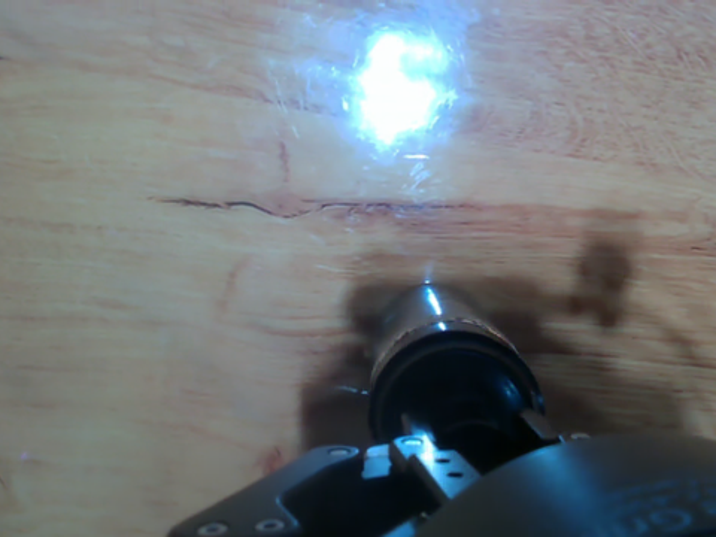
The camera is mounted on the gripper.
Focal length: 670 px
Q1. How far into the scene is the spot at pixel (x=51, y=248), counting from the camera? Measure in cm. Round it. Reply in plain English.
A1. Approximately 36 cm.

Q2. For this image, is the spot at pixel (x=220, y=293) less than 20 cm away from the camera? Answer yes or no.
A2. no

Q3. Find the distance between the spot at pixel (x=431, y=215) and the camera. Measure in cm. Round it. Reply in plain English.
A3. Maybe 35 cm.

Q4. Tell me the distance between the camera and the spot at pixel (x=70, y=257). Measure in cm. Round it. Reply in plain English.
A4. The camera is 36 cm from the spot at pixel (x=70, y=257).

